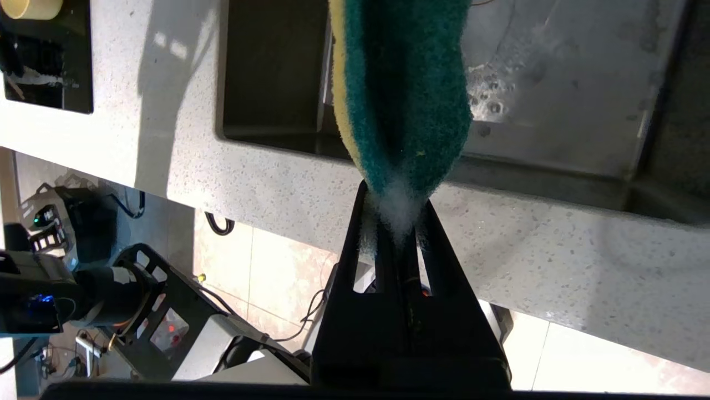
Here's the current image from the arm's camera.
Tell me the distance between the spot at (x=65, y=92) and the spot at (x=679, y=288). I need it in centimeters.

~86.0 centimeters.

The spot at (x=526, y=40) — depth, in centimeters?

~44.1 centimeters.

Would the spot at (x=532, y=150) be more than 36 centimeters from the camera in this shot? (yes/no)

Yes.

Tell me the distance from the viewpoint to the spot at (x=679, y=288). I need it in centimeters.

~25.8 centimeters.

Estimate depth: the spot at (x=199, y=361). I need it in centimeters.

~50.2 centimeters.

